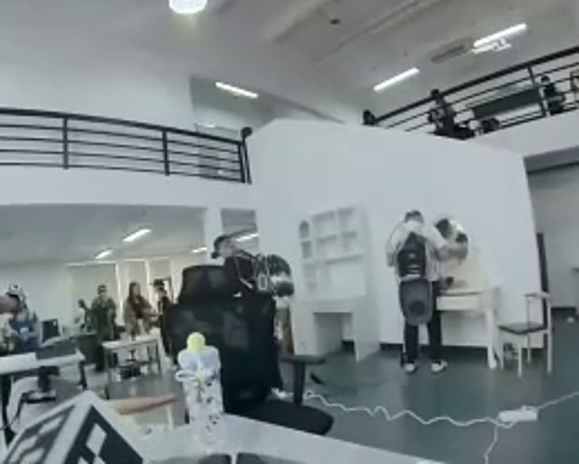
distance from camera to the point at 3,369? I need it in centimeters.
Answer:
139.6 centimeters
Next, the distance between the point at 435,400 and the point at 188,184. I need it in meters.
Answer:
4.305 meters
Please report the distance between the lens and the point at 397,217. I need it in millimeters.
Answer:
4135 millimeters
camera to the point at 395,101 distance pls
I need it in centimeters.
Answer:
801.1 centimeters
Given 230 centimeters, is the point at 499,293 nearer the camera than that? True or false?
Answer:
false
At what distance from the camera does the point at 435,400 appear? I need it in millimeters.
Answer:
2406 millimeters
